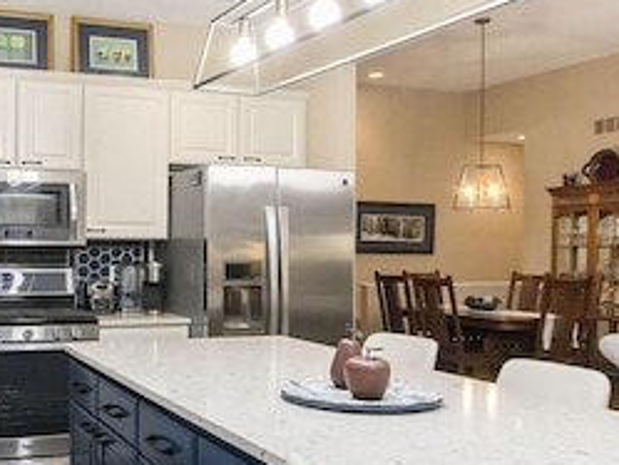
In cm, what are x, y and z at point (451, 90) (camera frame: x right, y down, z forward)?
(130, -138, 836)

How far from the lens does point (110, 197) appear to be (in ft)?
14.7

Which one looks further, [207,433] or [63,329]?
[63,329]

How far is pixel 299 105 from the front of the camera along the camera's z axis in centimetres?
515

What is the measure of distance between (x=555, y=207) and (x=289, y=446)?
634 centimetres

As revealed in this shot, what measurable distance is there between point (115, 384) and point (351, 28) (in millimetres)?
3147

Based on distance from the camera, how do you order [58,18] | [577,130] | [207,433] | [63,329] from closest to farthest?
[207,433] < [63,329] < [58,18] < [577,130]

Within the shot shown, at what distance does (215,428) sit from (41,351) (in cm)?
244

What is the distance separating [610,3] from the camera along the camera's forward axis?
565 centimetres

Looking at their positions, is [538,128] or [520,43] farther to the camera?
[538,128]

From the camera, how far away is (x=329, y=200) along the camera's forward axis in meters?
4.79

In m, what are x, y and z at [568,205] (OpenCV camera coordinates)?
(2.09, -0.21, 7.38)

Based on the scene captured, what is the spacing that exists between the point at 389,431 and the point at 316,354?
115 cm

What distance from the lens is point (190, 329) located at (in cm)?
431

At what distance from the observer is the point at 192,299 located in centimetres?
442

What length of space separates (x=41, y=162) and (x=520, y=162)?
604cm

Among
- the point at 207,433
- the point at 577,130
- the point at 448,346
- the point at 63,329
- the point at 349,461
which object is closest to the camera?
the point at 349,461

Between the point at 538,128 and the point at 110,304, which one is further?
the point at 538,128

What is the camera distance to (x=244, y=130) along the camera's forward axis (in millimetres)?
4916

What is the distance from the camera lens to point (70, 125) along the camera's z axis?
14.3 ft

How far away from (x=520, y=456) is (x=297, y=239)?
3.16 m

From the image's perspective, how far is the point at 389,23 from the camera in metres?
4.73

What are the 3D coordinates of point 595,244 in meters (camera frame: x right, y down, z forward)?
(2.22, 0.12, 7.11)
